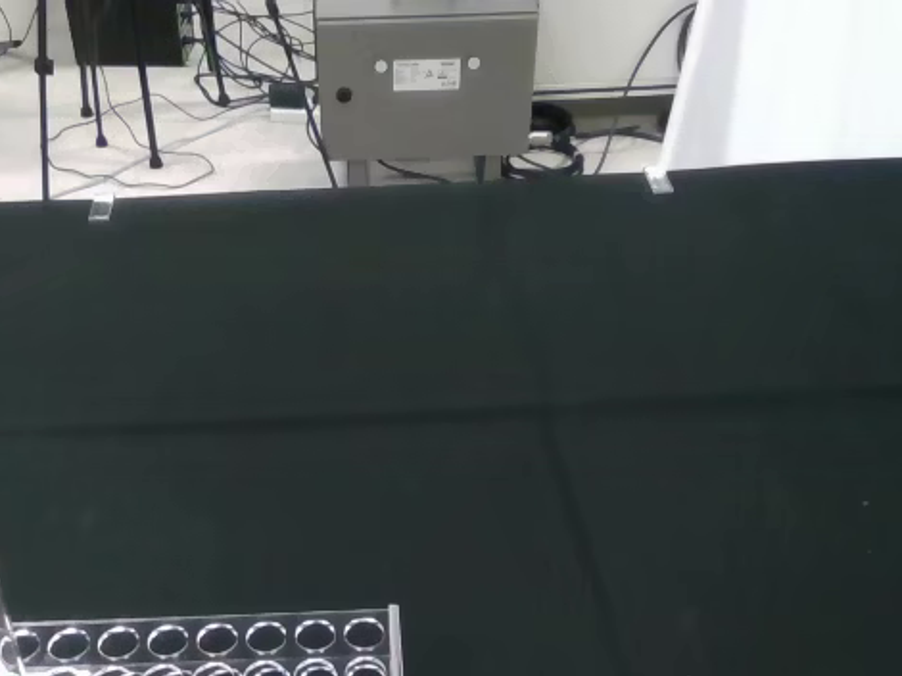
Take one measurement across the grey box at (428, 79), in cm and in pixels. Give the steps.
True size: about 41.1 cm
Edges: (319, 79), (532, 79)
Size in the image = 532 - 319 = 213 px
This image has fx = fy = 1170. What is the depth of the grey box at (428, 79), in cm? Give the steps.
Distance = focal length * true size / size in the image = 1170 * 41.1 / 213 = 225.8 cm
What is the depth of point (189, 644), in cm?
63.3
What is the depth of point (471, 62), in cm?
223.7
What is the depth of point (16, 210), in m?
1.052
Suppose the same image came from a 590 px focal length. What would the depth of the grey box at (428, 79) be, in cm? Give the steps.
Distance = focal length * true size / size in the image = 590 * 41.1 / 213 = 113.8 cm
